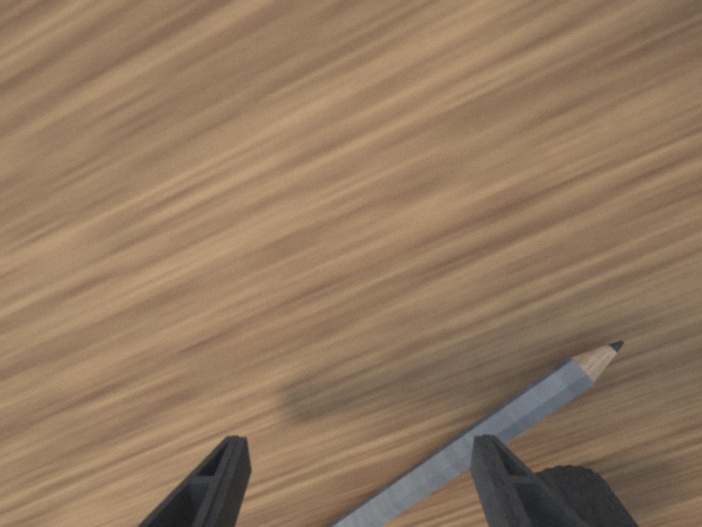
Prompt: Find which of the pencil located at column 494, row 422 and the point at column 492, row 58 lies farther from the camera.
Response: I'd go with the pencil located at column 494, row 422.

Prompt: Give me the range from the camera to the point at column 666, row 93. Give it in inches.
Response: Estimated at 3.4 inches.

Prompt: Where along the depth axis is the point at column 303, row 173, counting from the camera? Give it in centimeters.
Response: Close to 9.1 centimeters.

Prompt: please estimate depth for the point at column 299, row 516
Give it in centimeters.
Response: Approximately 13.3 centimeters.

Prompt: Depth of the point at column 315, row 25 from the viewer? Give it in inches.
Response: Looks like 3.1 inches.

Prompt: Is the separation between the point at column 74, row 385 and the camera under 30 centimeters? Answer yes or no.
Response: Yes

